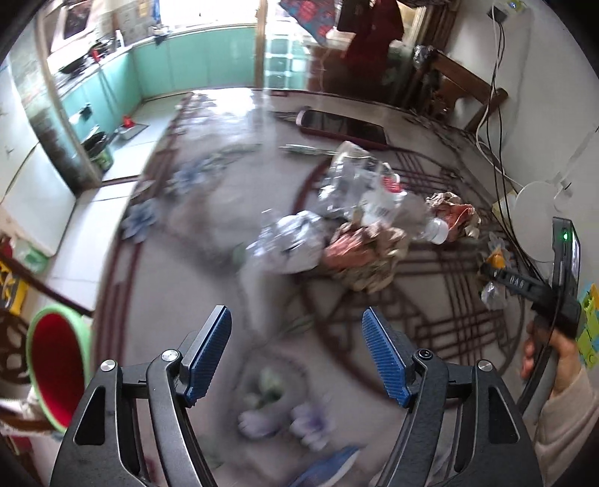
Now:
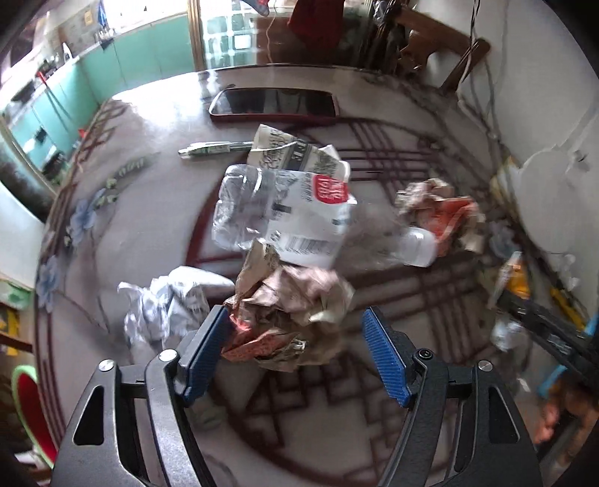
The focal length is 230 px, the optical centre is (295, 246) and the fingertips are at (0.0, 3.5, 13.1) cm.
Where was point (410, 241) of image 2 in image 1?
[433, 227]
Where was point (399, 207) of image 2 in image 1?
[426, 207]
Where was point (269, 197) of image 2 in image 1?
[363, 181]
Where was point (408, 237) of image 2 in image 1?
[432, 224]
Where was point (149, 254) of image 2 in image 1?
[261, 207]
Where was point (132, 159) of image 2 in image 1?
[235, 143]
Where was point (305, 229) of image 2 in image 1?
[380, 201]
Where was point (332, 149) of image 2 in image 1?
[388, 165]
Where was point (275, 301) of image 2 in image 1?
[376, 236]
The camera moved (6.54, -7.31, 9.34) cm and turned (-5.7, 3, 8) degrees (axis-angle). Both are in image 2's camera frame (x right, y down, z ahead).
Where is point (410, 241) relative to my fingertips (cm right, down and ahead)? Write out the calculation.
Same point in image 1: (433, 227)
Lens distortion: too large to triangulate
Depth by eye: about 17.3 cm
Right of the camera: about 9.5 cm
Down from the camera: about -0.4 cm
From the fingertips = (right, down, depth) - fingertips = (9.5, -0.4, 17.3) - (0.0, 3.5, 13.1) = (9.5, -3.9, 4.2) cm
Would the fingertips close on that exact spot? no
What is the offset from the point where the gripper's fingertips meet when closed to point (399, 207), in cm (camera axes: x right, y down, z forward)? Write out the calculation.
Same point in image 1: (426, 207)
Lens distortion: too large to triangulate
Depth by eye: about 19.9 cm
Right of the camera: about 9.8 cm
Down from the camera: about -3.7 cm
From the fingertips = (right, down, depth) - fingertips = (9.8, -3.7, 19.9) - (0.0, 3.5, 13.1) = (9.8, -7.2, 6.8) cm
Would the fingertips close on that exact spot? no
